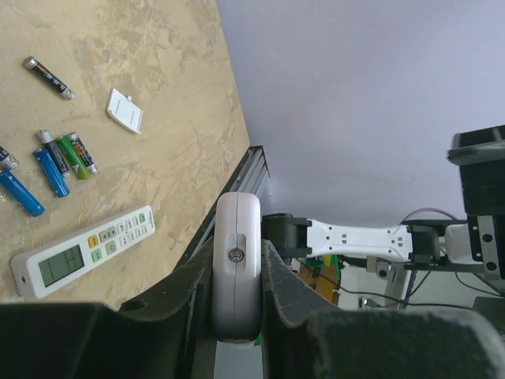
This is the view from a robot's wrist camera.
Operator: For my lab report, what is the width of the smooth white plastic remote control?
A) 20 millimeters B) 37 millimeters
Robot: B
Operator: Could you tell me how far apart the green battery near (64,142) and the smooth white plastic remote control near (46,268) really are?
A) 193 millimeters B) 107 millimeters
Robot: B
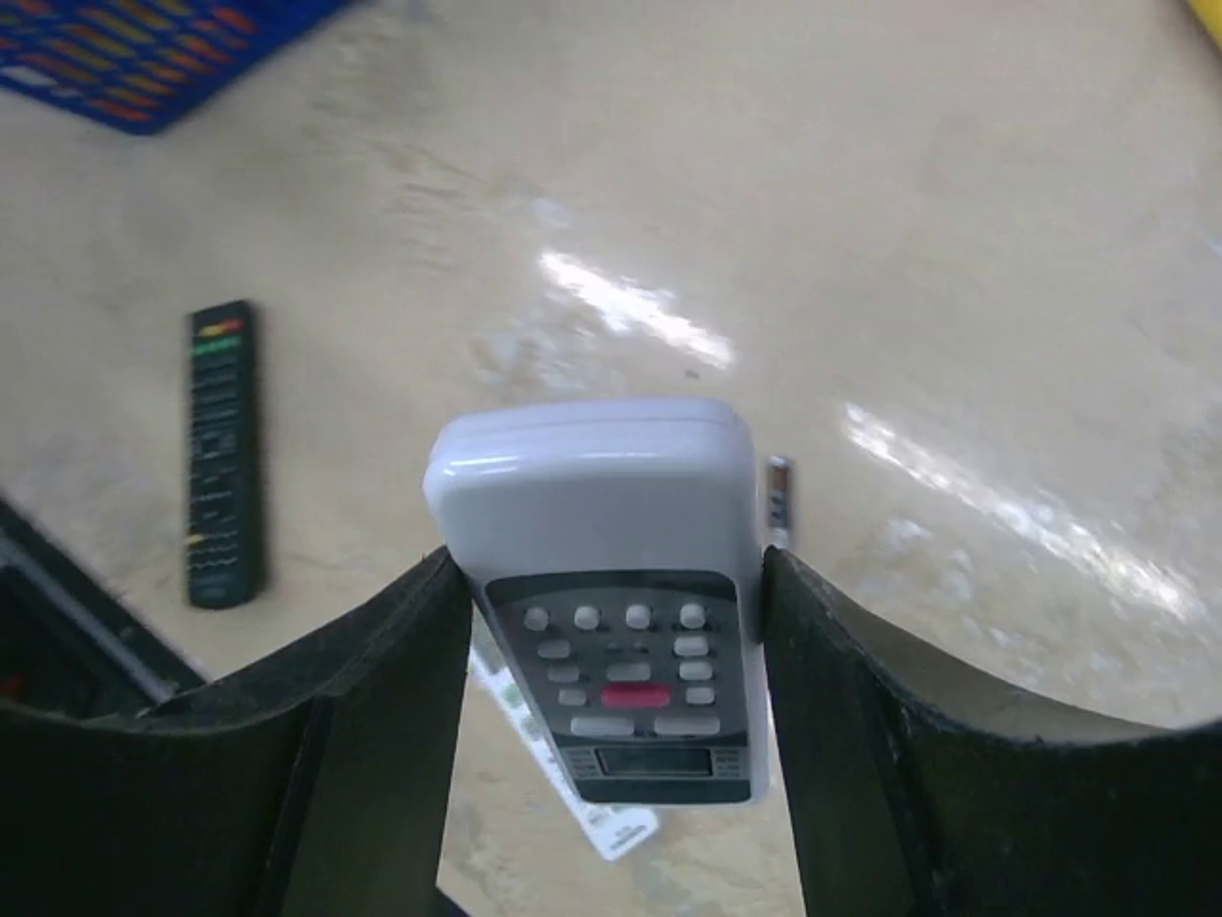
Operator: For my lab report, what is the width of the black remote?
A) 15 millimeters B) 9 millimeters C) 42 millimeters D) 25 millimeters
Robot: C
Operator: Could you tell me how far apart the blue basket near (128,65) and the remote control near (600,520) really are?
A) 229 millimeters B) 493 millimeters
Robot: B
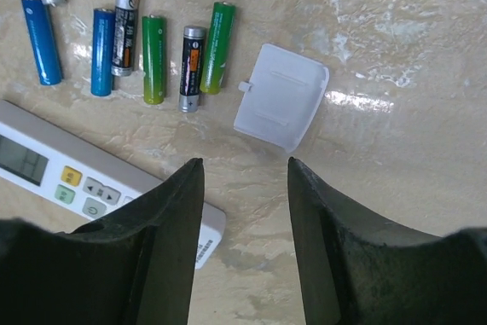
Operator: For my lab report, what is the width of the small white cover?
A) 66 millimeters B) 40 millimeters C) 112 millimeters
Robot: B
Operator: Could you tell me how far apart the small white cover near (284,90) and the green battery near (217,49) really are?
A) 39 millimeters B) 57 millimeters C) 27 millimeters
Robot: A
